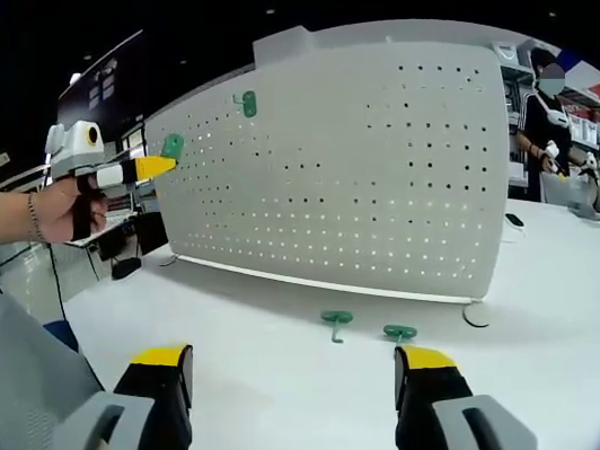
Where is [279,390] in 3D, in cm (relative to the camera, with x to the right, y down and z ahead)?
(-2.1, 18.0, 21.4)

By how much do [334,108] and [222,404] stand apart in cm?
38.8

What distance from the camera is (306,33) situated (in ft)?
7.341

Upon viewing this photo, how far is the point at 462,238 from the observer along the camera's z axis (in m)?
0.275

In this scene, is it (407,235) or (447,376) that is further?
(407,235)

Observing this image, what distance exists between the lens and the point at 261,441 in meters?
0.152

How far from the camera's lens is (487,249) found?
26.0 centimetres

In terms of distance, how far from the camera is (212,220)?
47.1cm

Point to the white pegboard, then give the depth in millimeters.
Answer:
(367, 174), 310 millimeters

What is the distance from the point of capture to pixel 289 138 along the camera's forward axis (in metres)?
0.339

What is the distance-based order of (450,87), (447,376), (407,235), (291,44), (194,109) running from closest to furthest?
(447,376)
(450,87)
(407,235)
(194,109)
(291,44)

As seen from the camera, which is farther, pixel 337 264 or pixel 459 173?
pixel 337 264

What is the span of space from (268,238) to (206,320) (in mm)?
179

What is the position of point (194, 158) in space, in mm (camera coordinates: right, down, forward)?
(-211, -137, 436)

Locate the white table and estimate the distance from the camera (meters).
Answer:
[288, 399], 0.201 meters

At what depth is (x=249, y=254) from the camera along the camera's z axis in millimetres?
456

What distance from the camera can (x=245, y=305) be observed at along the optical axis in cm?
37.7

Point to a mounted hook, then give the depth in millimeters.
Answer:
[246,103], 346 millimeters

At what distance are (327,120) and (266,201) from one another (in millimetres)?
167

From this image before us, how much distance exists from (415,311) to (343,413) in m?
0.191
